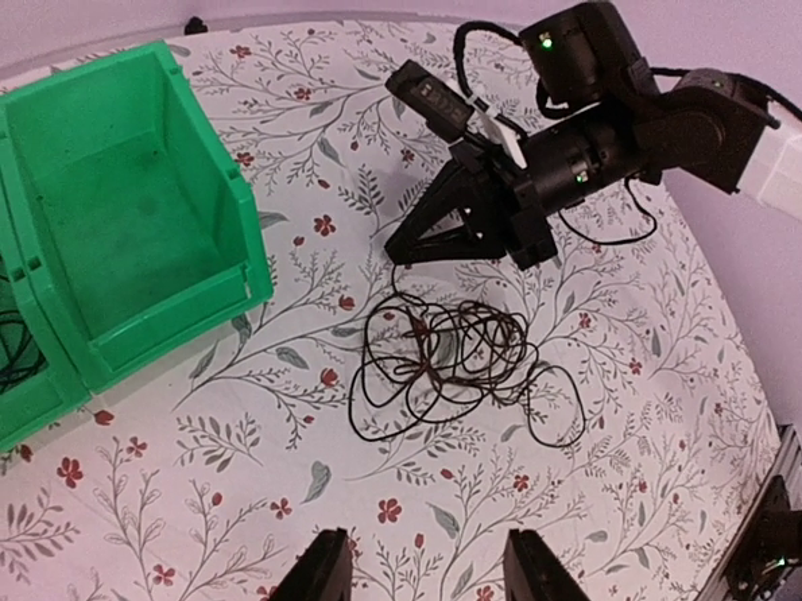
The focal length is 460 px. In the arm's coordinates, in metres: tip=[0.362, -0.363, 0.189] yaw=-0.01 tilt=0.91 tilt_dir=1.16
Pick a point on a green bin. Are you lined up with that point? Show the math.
Green bin: at (132, 212)
Where the gripper would land if lowered straight down: (289, 507)
Error right in the picture ≈ -0.128 m
Error up in the picture ≈ 0.175 m
Picture right, in the arm's axes = (cos(yaw), sin(yaw)) = (cos(-0.01), sin(-0.01)) = (1.000, -0.010)
Picture up, in the arm's axes = (-sin(yaw), cos(yaw)) = (0.010, 1.000)
Move = error right × picture right + error up × picture up = -0.128 × (1.000, -0.010) + 0.175 × (0.010, 1.000) = (-0.126, 0.176) m
Target = tip + move = (0.362, -0.363) + (-0.126, 0.176) = (0.236, -0.187) m
Distance to move = √((-0.126)² + 0.176²) = 0.216 m
Lined up (within 0.02 m)? 0.216 ≥ 0.02, so no
